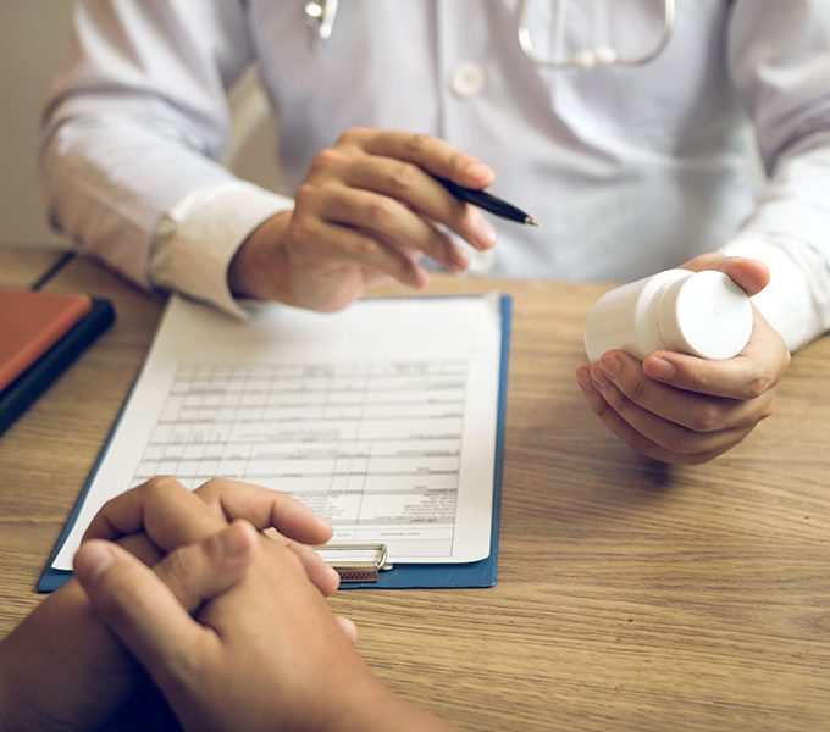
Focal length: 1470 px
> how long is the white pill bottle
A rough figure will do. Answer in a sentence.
The real-world length of the white pill bottle comes to approximately 3 inches.
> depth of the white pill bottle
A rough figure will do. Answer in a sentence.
Looking through the camera, the white pill bottle is about 29 inches away.
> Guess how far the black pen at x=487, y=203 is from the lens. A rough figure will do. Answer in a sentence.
The black pen at x=487, y=203 is at a depth of 34 inches.
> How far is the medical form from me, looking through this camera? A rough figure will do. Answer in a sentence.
The camera sees the medical form at a depth of 34 inches.
